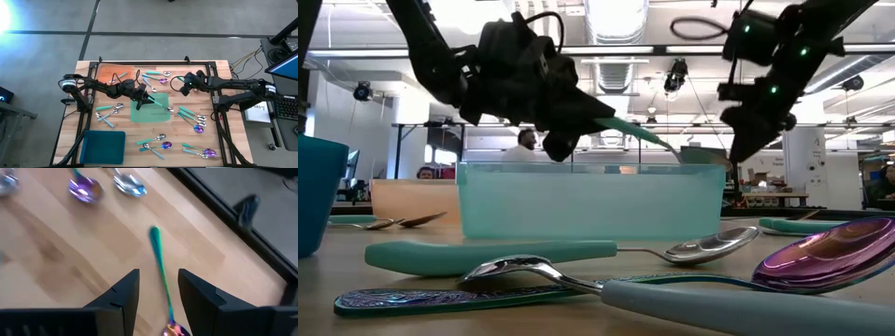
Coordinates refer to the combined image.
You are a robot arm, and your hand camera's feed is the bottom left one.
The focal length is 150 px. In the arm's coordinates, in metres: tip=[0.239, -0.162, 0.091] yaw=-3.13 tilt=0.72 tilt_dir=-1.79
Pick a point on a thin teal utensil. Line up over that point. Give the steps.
Thin teal utensil: at (160, 259)
Spot straight below the gripper: (141, 290)
Gap right in the picture ~ 0.027 m
Gap up in the picture ~ 0.045 m
Picture right, in the arm's axes = (cos(yaw), sin(yaw)) = (cos(-3.13), sin(-3.13)) = (-1.000, -0.012)
Picture up, in the arm's axes = (-sin(yaw), cos(yaw)) = (0.012, -1.000)
Move = gap right * picture right + gap up * picture up = 0.027 * (-1.000, -0.012) + 0.045 * (0.012, -1.000) = (-0.026, -0.045) m
Target = tip + move = (0.239, -0.162) + (-0.026, -0.045) = (0.213, -0.207) m
Distance to move = sqrt((-0.026)**2 + (-0.045)**2) = 0.052 m
Lined up before moving (within 0.02 m)? 0.052 >= 0.02, so no
